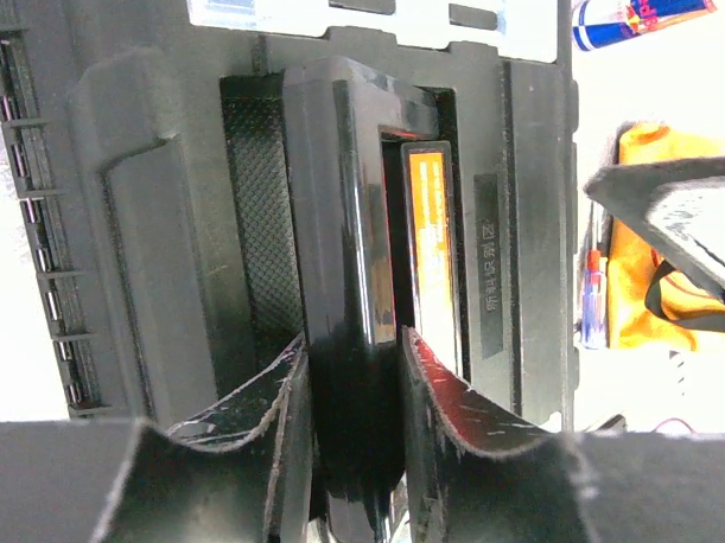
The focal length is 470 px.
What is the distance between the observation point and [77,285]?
15.8 centimetres

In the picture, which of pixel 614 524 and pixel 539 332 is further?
pixel 539 332

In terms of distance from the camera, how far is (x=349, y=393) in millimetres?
114

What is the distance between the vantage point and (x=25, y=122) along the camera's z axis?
5.97 inches

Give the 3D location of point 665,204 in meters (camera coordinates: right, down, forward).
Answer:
(0.114, -0.025, 0.173)

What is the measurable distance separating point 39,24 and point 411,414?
162 millimetres

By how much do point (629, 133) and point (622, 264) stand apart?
0.17m

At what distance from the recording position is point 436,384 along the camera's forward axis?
9.7 centimetres

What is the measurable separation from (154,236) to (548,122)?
14.9 cm

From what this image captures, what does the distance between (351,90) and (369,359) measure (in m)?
0.06

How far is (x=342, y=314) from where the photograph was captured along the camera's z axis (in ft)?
0.37

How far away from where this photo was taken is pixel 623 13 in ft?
1.54

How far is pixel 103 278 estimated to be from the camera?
0.15 meters

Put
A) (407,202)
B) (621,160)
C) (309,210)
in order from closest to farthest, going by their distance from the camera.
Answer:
1. (309,210)
2. (407,202)
3. (621,160)

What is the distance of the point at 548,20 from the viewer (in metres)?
0.18

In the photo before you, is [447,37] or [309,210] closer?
[309,210]

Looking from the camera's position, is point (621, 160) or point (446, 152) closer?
point (446, 152)

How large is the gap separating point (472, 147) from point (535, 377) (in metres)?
0.10

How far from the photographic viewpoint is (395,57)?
143 mm

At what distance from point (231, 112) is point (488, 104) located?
0.288ft

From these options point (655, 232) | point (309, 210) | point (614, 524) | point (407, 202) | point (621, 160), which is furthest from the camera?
point (621, 160)

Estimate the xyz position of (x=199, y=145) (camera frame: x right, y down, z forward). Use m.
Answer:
(-0.042, -0.032, 0.120)

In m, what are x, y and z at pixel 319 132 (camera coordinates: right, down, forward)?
(-0.010, -0.031, 0.105)
